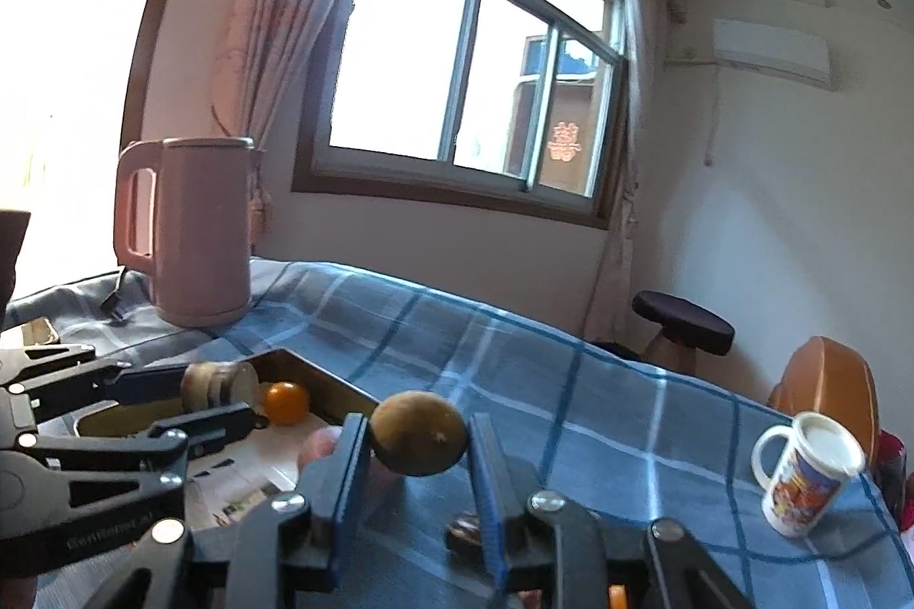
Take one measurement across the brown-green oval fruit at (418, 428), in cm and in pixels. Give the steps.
Actual size ~ 2.5 cm
Edge pixels: (412, 391), (426, 474)
Size in the image = sqrt((426 - 412)**2 + (474 - 391)**2) = 84 px
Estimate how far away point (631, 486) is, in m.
0.296
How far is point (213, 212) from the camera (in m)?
0.422
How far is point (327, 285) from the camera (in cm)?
52.5
